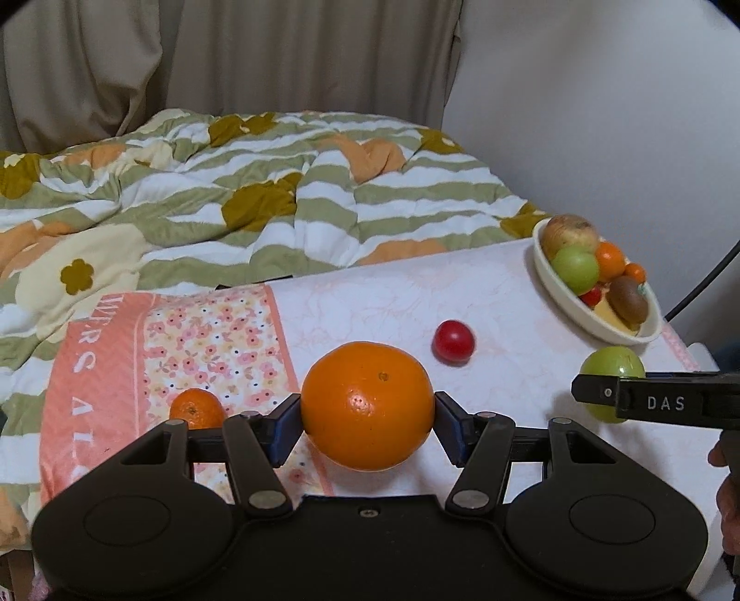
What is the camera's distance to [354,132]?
3.148 ft

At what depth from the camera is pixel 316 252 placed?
21.22 inches

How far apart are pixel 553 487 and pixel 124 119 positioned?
1326mm

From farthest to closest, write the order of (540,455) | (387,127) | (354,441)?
(387,127) → (354,441) → (540,455)

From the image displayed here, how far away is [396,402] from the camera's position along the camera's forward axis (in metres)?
0.126

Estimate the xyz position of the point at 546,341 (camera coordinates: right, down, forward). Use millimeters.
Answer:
(165, 18, 294)

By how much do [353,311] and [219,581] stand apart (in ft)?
0.794

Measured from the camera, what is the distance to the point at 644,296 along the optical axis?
12.22 inches

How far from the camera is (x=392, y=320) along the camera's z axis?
277 mm

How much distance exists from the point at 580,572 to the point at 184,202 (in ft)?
2.459

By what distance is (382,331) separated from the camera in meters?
0.269

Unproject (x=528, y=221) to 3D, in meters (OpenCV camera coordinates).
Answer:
(0.330, -0.209, 0.644)

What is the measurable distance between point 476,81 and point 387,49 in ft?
1.249

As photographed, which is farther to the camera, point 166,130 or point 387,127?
point 387,127

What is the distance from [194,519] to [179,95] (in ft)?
4.372

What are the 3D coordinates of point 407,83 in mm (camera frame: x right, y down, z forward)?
(159, -1008, 1203)

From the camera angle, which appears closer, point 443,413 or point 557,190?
point 443,413

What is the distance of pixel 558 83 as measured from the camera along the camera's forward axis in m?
0.734

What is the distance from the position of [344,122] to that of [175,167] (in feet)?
1.927

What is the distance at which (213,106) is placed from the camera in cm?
99.7

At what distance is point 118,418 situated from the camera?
17.7cm

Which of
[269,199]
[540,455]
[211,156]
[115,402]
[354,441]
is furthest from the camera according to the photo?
[211,156]

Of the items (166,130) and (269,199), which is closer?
(269,199)
